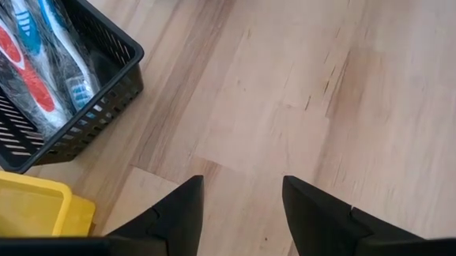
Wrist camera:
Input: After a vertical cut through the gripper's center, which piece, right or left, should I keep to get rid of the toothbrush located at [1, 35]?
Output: right
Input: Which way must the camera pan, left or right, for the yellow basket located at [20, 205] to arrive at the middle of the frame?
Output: left
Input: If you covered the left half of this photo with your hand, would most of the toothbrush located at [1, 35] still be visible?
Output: no
